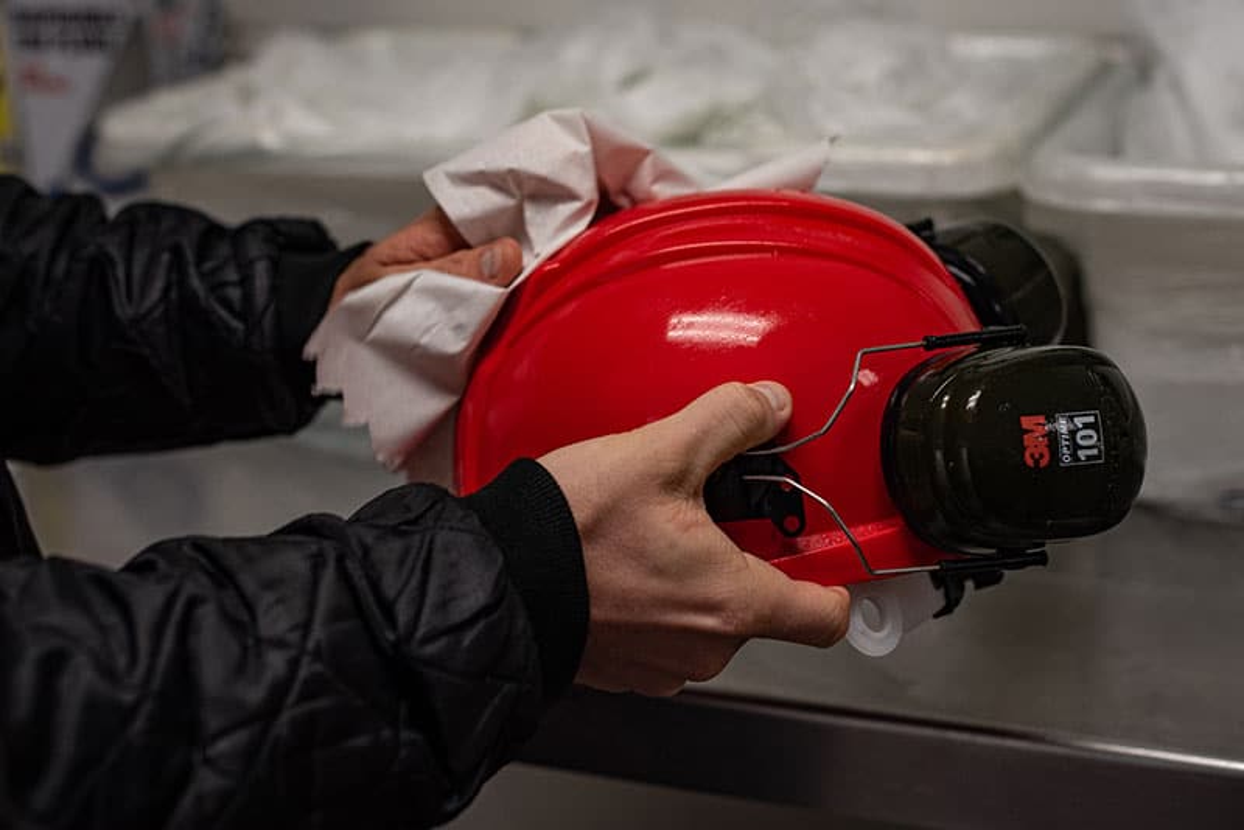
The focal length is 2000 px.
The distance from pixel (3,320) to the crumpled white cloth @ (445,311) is 0.27 m.
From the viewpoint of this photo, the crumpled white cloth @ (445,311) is 0.83 m away.
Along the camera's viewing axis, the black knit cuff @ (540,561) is 0.73 m out.
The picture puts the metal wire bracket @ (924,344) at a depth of 0.77 m.
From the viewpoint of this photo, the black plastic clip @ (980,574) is 0.78 m away.
